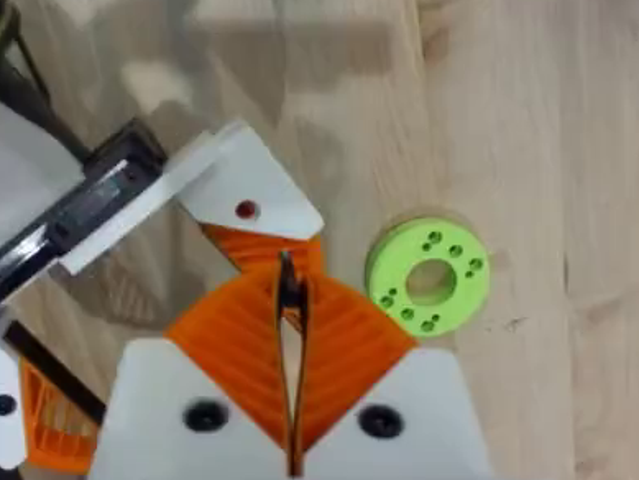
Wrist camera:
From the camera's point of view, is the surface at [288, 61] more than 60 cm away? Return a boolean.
False
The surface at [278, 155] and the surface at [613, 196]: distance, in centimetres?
25.1 cm
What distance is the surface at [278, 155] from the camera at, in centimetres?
41.2 cm
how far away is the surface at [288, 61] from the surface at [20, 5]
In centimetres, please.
16.9 cm
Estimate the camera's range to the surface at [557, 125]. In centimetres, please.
43.7 cm
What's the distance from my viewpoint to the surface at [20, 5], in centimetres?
35.9 cm
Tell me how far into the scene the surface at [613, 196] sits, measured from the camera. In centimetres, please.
46.1 cm
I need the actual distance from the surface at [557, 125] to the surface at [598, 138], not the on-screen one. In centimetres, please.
3.4 cm
